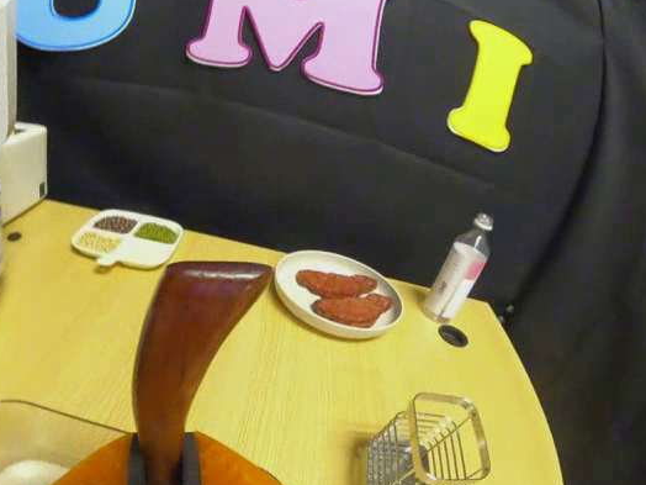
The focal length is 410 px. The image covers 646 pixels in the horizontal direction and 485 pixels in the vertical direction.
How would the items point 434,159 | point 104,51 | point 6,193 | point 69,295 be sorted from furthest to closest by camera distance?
point 434,159 → point 104,51 → point 6,193 → point 69,295

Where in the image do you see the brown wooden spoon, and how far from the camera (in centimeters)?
[184, 341], 9.3 centimeters

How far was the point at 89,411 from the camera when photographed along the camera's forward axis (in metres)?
0.272

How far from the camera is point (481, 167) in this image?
798mm

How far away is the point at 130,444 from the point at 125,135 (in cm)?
69.8

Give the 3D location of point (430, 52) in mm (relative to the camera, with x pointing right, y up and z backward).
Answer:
(256, 408, -680)

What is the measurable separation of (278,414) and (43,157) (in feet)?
2.015

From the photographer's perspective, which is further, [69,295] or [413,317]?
[413,317]

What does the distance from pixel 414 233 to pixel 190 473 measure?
785 mm

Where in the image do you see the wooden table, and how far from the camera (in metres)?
[61,341], 0.332 metres

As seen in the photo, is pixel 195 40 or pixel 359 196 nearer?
pixel 195 40

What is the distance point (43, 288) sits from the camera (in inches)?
15.51

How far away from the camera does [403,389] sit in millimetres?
448

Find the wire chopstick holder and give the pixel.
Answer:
(424, 449)

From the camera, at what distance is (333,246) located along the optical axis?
82.0 cm

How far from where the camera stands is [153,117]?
0.649 metres

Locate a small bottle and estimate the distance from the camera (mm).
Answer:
[461,268], 601 mm

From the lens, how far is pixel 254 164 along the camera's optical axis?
0.723m

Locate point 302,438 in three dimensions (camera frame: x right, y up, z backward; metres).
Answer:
(-0.003, -0.208, -0.336)

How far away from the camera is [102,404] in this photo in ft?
0.940

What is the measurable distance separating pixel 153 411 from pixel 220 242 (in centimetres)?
58.0
